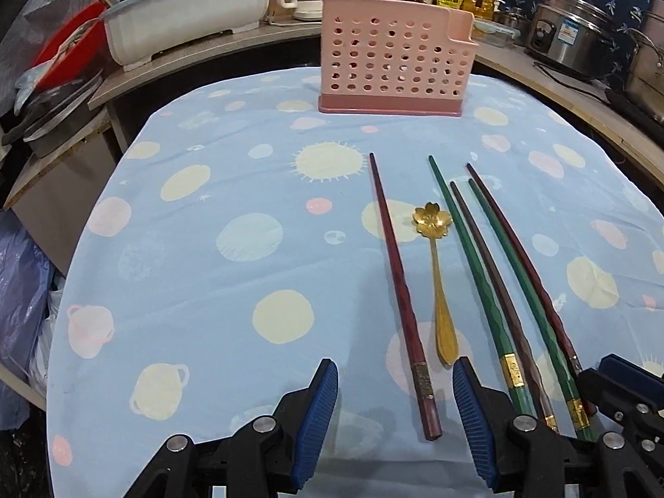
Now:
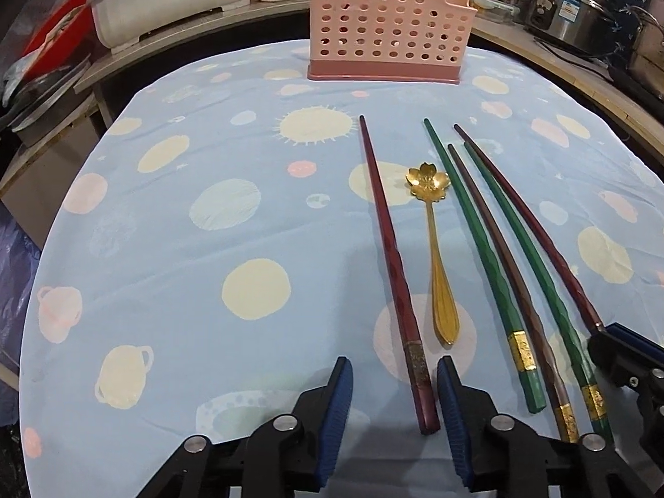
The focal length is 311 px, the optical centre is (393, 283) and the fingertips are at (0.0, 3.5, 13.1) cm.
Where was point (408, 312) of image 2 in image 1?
[415, 338]
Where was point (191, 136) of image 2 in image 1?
[211, 166]
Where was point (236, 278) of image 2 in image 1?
[265, 306]
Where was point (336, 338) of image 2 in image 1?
[354, 360]
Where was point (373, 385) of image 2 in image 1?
[386, 399]
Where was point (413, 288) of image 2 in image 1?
[419, 317]
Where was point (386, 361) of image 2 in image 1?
[397, 379]
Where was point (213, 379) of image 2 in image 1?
[246, 395]
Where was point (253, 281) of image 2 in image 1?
[280, 310]
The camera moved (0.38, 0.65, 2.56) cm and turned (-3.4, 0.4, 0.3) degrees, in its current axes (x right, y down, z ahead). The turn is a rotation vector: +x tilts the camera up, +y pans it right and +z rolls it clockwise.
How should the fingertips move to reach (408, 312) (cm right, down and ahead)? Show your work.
In image 1: (415, 338)
Lens distortion: small
With the camera's turn undone = (415, 338) rotated by (3.4, -0.4, -0.3) degrees = (413, 319)
Disparity in y = 319 - 312 = 7 px, too small to triangulate
Depth by eye ≈ 14.4 cm
Right of the camera = (x - centre x) · depth / focal length = (408 - 393) · 14.4 / 311 = 0.7 cm
Down from the camera = (y - centre y) · depth / focal length = (312 - 283) · 14.4 / 311 = 1.3 cm
Offset = (right, down, depth) - fingertips = (0.7, 1.3, 14.4) - (0.0, 3.5, 13.1) = (0.7, -2.2, 1.3) cm
Between the fingers? no
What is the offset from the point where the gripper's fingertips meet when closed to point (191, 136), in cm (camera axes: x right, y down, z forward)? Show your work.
In image 1: (211, 166)
Lens distortion: too large to triangulate
Depth by eye ≈ 20.9 cm
Right of the camera ≈ -18.0 cm
Down from the camera ≈ -13.1 cm
Offset = (right, down, depth) - fingertips = (-18.0, -13.1, 20.9) - (0.0, 3.5, 13.1) = (-18.0, -16.6, 7.8) cm
Between the fingers? no
